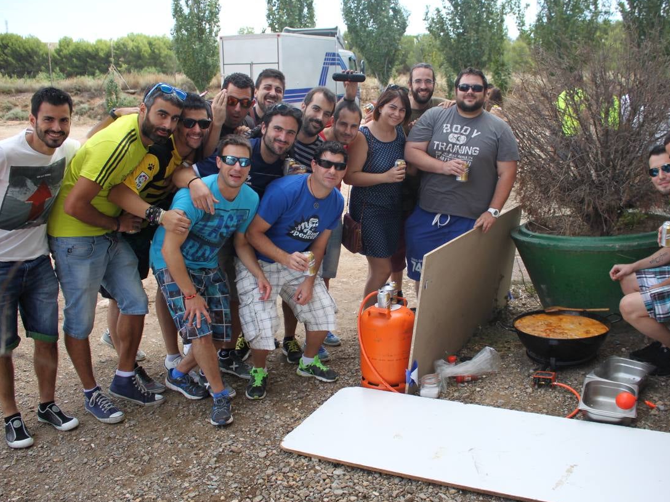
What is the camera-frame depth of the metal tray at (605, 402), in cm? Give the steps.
Edges: (578, 403), (636, 403)
Actual size across the line of sight ~ 33.2 cm
Apparent size = 636 - 578 = 58 px
Focal length ~ 650 px
Distance from the camera = focal length * actual size / apparent size = 650 * 33.2 / 58 = 372.1 cm
